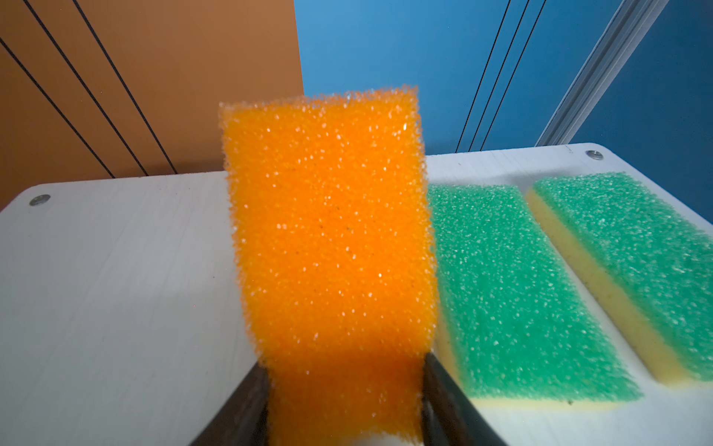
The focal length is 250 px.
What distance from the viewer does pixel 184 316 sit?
13.3cm

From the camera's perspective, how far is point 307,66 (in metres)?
0.335

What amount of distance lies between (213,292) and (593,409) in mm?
189

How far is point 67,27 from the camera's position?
238 mm

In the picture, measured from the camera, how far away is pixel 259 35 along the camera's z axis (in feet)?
0.956

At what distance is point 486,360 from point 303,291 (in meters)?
0.080

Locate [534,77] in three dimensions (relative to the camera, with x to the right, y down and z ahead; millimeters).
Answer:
(366, -258, 485)

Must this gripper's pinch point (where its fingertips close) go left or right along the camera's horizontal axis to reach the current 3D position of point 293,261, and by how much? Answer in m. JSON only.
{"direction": "left", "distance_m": 0.017}

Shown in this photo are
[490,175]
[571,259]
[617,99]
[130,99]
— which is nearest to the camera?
[571,259]

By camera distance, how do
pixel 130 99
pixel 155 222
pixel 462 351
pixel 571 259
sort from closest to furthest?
pixel 462 351 < pixel 571 259 < pixel 155 222 < pixel 130 99

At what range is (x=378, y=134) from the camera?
0.086 metres

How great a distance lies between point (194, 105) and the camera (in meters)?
0.316

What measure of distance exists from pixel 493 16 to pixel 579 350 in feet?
1.488

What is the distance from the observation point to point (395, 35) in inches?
13.74

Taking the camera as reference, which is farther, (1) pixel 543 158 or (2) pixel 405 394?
(1) pixel 543 158

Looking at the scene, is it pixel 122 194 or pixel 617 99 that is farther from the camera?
pixel 617 99

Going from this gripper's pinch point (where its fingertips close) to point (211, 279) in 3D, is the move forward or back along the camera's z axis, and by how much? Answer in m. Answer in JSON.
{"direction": "forward", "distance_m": 0.053}

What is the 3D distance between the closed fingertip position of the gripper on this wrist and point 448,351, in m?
0.046

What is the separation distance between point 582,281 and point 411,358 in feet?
0.427

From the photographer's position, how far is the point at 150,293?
142 mm

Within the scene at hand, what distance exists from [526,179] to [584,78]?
1.703ft

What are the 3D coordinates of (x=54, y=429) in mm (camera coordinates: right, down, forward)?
(-121, 82, 103)

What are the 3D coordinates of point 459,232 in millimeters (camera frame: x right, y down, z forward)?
(64, 8, 142)

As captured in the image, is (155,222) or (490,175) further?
(490,175)

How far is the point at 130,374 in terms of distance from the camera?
0.116 m

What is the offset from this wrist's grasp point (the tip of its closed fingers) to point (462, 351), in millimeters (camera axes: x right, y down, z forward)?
(48, 0, 9)

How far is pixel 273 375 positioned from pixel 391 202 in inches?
2.56
